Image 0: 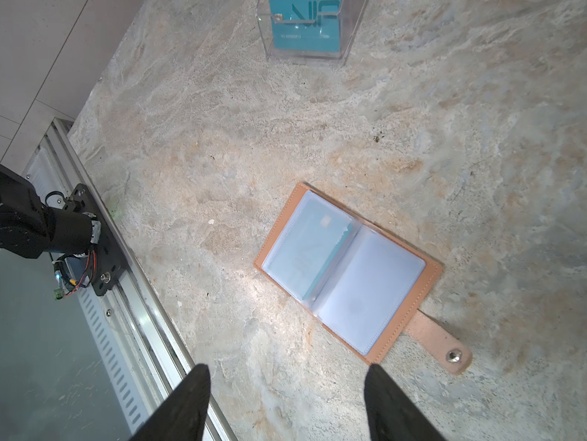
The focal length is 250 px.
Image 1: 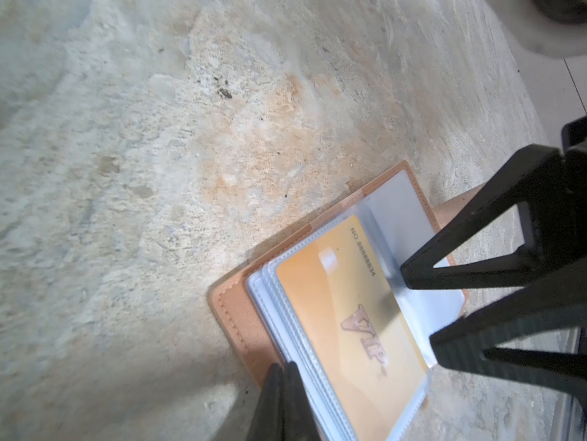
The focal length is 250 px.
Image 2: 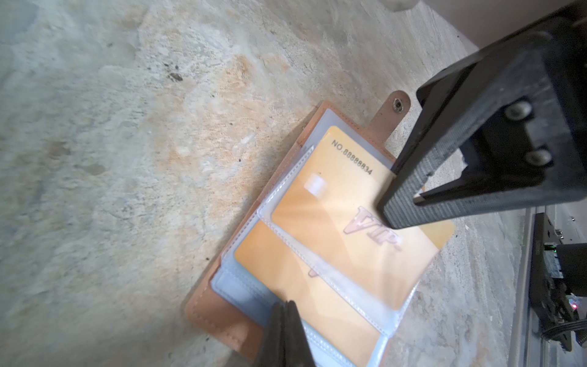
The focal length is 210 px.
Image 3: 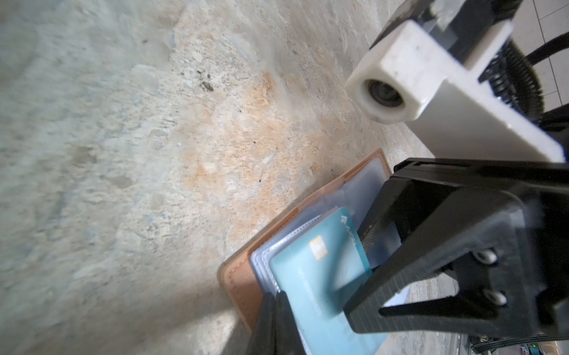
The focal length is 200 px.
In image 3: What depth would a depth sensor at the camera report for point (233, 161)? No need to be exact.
The image puts point (233, 161) at a depth of 10 cm.
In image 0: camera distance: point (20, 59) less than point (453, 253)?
no
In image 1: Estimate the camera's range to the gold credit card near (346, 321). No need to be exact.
Along the camera's viewing axis, the gold credit card near (346, 321) is 11 cm out.
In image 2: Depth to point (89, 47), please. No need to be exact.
Point (89, 47) appears at a camera distance of 10 cm.
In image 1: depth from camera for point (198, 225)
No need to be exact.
The estimated depth of point (198, 225) from the camera is 10 cm.
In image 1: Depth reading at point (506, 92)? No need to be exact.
Measured from the camera, point (506, 92) is 39 cm away.
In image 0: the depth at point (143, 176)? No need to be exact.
Point (143, 176) is at a depth of 39 cm.
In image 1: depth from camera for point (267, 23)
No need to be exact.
The image puts point (267, 23) at a depth of 15 cm.
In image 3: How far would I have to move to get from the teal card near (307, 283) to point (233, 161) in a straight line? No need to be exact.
Point (233, 161) lies at a distance from the teal card near (307, 283) of about 7 cm.
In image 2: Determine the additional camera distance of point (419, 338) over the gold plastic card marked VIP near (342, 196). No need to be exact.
The extra depth of point (419, 338) over the gold plastic card marked VIP near (342, 196) is 4 cm.
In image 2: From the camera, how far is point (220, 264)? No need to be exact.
Along the camera's viewing axis, point (220, 264) is 9 cm out.
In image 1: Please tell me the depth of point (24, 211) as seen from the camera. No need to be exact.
Along the camera's viewing axis, point (24, 211) is 7 cm out.
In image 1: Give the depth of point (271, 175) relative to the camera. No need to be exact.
The range from the camera to point (271, 175) is 12 cm.
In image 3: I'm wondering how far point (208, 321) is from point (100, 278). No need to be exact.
Taking depth into account, point (100, 278) and point (208, 321) are 4 cm apart.
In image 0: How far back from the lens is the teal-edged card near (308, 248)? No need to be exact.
From the lens, the teal-edged card near (308, 248) is about 26 cm away.
